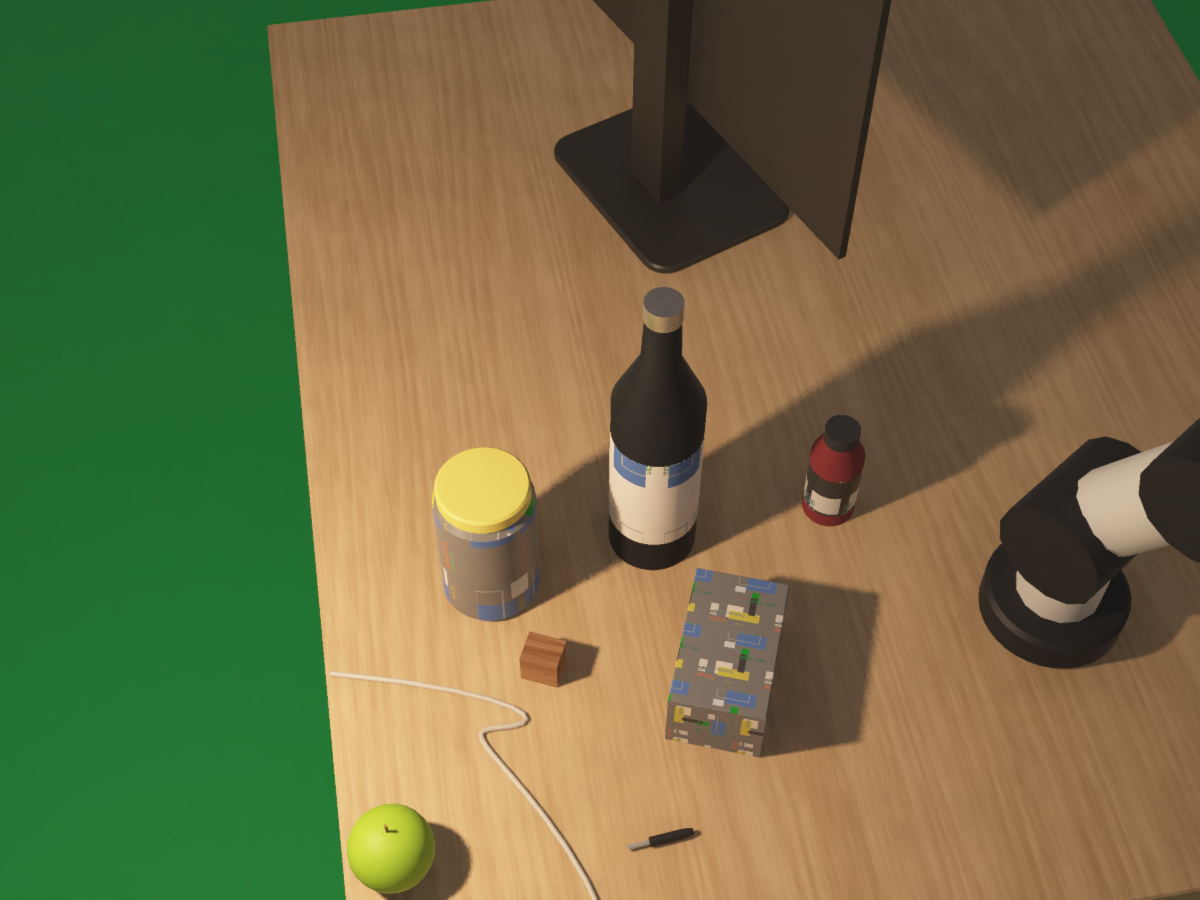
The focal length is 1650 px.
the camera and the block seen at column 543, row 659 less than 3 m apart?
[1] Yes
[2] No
[1]
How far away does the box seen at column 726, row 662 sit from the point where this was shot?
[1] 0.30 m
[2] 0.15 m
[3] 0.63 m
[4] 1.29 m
[4]
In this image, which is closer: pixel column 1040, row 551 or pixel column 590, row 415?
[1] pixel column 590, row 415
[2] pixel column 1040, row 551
[2]
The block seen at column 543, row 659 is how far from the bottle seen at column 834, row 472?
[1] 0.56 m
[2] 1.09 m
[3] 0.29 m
[3]
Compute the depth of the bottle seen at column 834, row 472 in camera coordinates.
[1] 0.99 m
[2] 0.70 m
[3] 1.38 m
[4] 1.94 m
[3]
